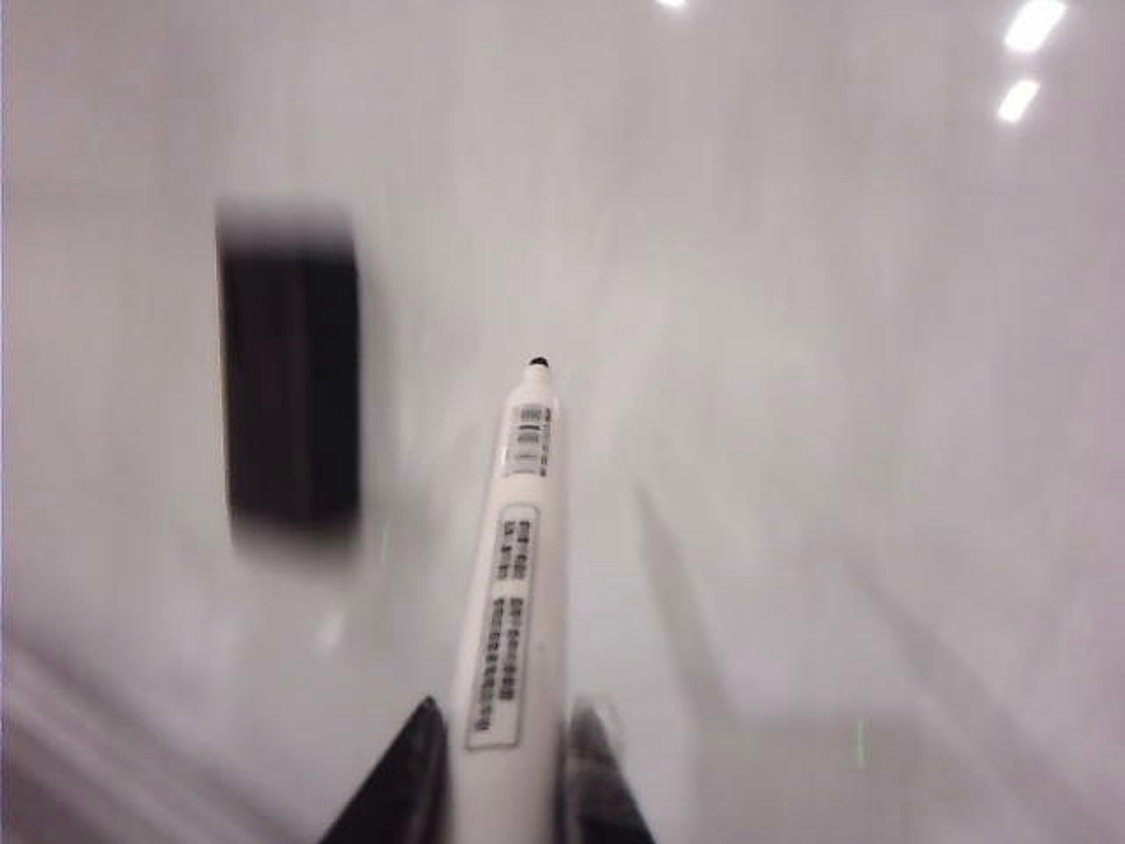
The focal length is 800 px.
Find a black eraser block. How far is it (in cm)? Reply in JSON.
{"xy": [287, 271], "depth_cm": 31.4}
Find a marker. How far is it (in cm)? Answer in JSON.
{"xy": [510, 677], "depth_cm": 10.2}
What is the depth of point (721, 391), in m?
0.270
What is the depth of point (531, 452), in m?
0.147
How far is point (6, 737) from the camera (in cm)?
45.4
